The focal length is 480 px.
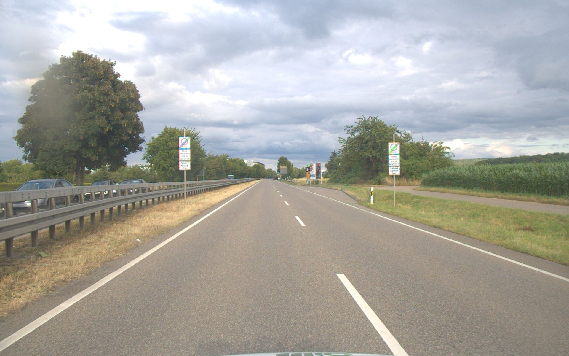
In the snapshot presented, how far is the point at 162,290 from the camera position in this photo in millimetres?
6490

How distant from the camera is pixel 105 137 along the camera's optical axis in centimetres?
4853

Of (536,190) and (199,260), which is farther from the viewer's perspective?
(536,190)

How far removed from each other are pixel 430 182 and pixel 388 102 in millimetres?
20459

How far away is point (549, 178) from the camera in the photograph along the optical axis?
25044 mm

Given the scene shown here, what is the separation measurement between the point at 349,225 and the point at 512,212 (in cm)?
778

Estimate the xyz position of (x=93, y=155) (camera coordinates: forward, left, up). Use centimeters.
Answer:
(4628, 1891, 178)

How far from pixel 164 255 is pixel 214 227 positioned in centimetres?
514

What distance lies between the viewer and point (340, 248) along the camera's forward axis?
34.7 ft

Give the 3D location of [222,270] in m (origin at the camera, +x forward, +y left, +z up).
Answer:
(7.84, 1.09, -1.49)

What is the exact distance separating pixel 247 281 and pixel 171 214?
493 inches

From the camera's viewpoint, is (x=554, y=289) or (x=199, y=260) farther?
(x=199, y=260)

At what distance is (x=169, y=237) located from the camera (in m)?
12.1

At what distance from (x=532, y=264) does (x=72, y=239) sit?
32.9 ft

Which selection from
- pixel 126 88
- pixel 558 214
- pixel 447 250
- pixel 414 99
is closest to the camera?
pixel 447 250

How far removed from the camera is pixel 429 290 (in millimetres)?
6601

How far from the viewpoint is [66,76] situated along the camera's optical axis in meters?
48.3

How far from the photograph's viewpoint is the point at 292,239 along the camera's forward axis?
39.8 ft

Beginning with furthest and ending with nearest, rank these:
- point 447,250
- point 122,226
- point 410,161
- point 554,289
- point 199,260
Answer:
1. point 410,161
2. point 122,226
3. point 447,250
4. point 199,260
5. point 554,289

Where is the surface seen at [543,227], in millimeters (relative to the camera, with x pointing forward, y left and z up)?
(15614, -8301, -1635)

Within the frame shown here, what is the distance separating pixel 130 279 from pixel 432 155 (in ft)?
197

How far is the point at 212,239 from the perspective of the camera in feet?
38.6

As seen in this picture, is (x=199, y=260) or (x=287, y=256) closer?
(x=199, y=260)
